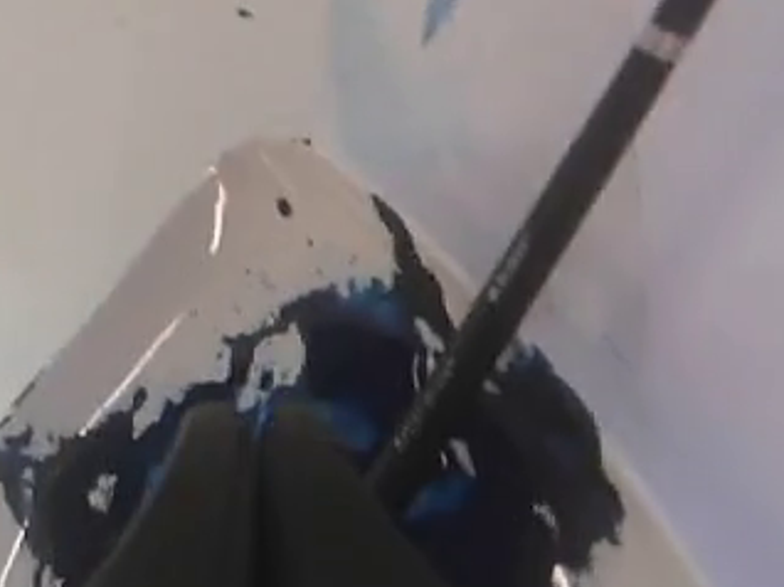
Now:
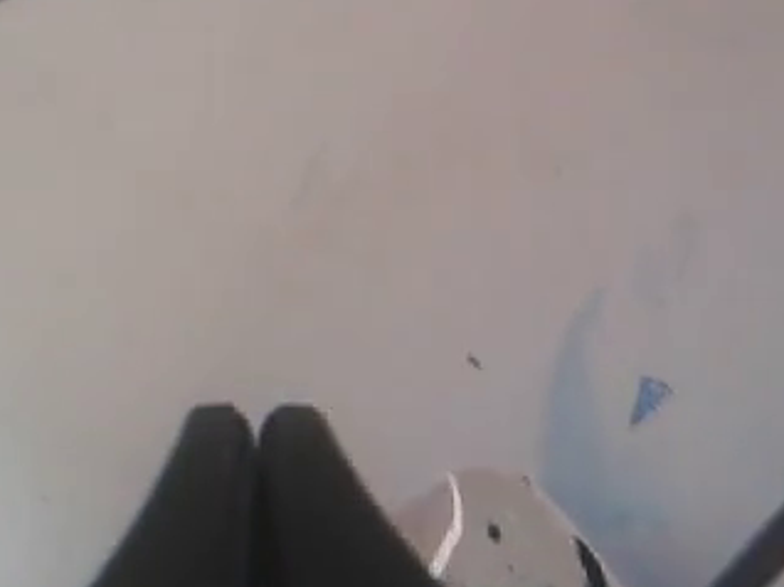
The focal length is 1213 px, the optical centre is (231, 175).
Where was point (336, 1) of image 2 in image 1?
out of view
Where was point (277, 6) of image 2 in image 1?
out of view
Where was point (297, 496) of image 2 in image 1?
on the gripper
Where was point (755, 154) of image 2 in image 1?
out of view
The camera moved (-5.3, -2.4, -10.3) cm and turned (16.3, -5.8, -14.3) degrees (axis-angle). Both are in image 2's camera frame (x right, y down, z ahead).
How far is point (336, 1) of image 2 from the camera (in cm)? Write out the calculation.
Same point in image 1: out of view, so can't triangulate
Depth by eye ≈ 63.2 cm
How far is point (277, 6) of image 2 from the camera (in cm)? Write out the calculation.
Same point in image 1: out of view, so can't triangulate
Depth by eye ≈ 66.1 cm
